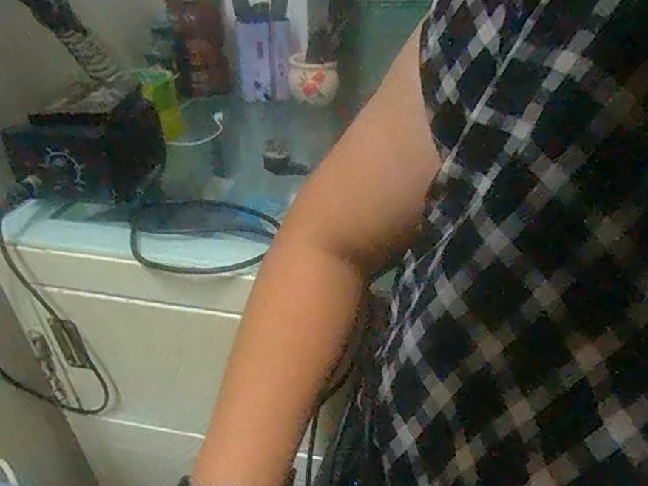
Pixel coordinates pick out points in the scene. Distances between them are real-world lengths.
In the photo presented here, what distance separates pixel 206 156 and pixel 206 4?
0.848 feet

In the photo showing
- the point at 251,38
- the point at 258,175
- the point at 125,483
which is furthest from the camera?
the point at 258,175

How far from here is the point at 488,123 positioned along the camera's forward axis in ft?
0.661

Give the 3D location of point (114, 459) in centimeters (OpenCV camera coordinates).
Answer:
(-30.0, 30.9, 69.5)

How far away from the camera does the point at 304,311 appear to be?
0.993 ft

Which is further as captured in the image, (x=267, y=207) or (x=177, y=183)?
(x=267, y=207)

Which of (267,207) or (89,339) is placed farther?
(267,207)

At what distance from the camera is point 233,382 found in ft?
1.015

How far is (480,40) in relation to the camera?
8.27 inches

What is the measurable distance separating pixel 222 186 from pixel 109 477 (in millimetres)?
533

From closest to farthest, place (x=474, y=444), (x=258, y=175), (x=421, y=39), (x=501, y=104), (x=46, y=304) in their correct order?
(x=474, y=444)
(x=501, y=104)
(x=421, y=39)
(x=46, y=304)
(x=258, y=175)

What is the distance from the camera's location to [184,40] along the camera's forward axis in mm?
812

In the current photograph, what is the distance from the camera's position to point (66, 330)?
58.6 centimetres

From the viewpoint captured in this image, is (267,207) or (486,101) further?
(267,207)

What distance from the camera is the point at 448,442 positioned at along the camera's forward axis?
0.178m

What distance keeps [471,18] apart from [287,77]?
0.681 meters

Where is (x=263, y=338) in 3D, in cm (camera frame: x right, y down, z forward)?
(-3.8, 6.0, 30.6)

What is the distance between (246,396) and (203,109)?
657mm

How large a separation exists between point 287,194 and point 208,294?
1.876ft

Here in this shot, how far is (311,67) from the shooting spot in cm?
78.9

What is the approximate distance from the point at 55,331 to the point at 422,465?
541 mm

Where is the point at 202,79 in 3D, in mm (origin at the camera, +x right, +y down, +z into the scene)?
(-211, -284, 842)

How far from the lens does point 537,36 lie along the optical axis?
0.181 m
